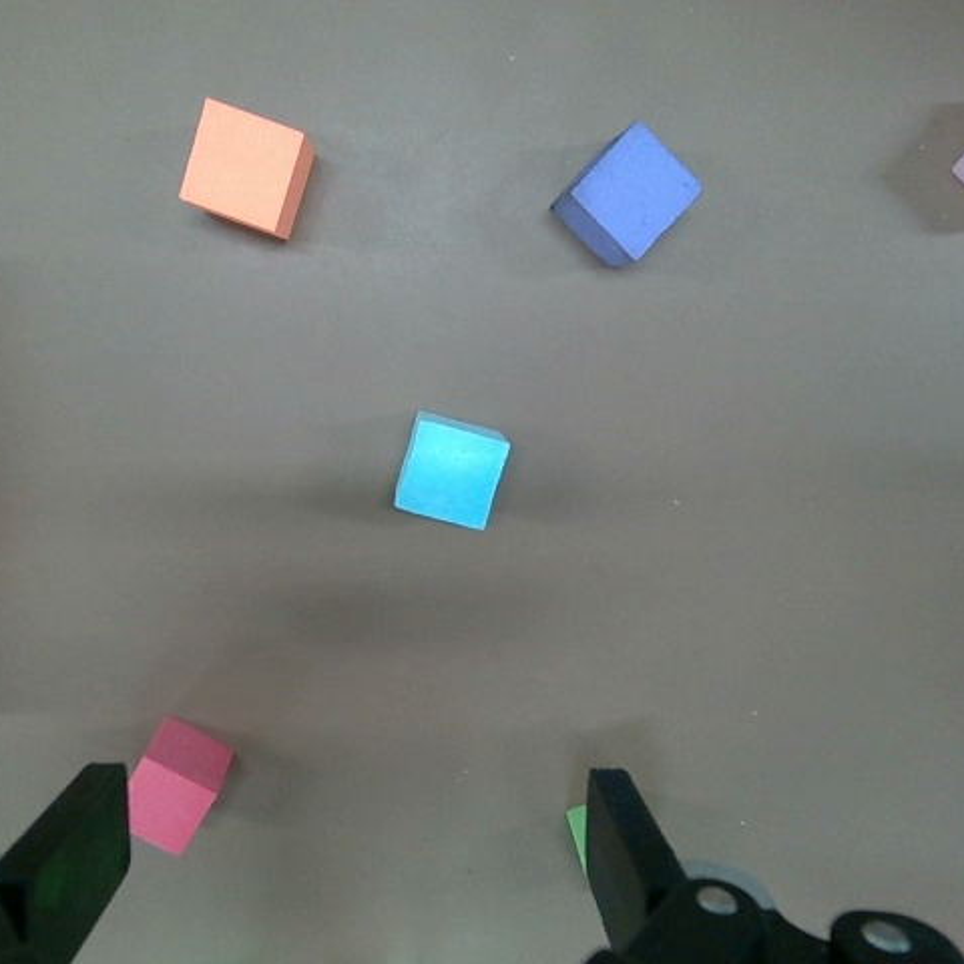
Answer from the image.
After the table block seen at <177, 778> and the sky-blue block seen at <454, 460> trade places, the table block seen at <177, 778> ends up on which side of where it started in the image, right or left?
right

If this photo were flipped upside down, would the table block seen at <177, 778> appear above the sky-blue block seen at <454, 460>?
yes

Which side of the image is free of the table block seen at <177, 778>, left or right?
right

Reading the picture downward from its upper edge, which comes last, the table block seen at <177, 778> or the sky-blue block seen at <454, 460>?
the table block

